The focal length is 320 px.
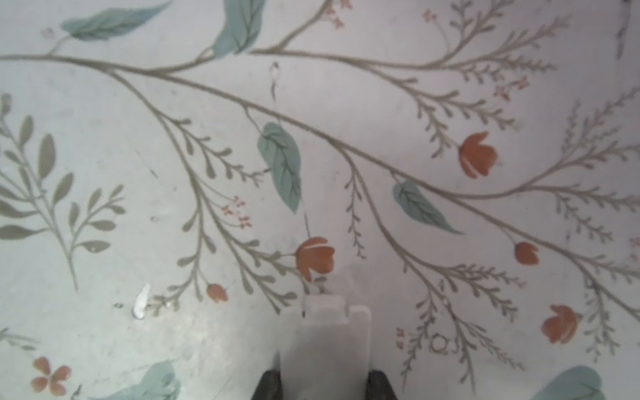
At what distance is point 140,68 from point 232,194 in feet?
0.129

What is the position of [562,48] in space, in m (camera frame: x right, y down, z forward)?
(0.066, -0.038, 0.085)

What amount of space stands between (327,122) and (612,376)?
116mm

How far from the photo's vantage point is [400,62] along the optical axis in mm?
86

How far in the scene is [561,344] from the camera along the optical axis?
9.5cm

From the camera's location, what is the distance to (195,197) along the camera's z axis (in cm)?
9.0

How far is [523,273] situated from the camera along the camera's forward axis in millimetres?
92

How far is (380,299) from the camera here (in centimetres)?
9.3

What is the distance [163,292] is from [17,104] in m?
0.061

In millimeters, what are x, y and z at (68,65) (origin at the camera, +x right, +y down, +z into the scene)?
(-67, -33, 86)

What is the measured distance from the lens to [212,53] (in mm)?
85

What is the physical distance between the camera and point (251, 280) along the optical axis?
0.092 meters

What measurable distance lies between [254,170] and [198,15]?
1.58 inches

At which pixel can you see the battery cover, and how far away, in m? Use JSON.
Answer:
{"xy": [333, 340], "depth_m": 0.093}

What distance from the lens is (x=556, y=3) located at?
0.275ft
